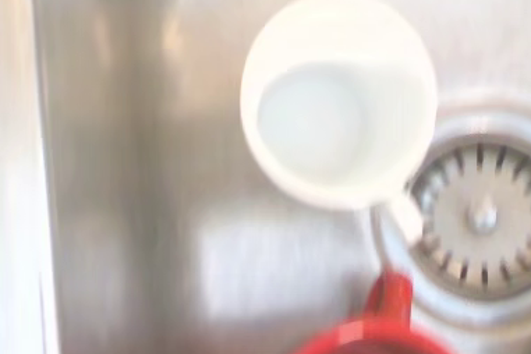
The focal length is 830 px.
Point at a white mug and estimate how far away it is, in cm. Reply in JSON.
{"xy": [340, 82], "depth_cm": 42.1}
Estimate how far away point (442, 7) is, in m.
0.45
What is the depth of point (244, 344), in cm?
43.0
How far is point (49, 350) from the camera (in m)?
0.24
